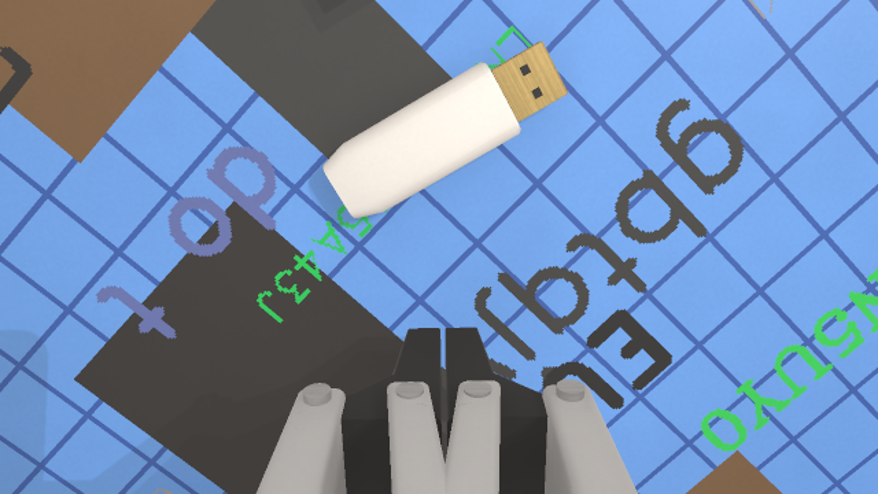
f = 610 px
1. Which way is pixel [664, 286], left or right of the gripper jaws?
right
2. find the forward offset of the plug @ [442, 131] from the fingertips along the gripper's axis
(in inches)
0.4in
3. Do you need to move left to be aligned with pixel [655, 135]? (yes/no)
no
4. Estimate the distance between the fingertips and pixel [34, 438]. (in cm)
10.4cm
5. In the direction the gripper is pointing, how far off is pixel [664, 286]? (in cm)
1.8cm
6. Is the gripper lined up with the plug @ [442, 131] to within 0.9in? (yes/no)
no
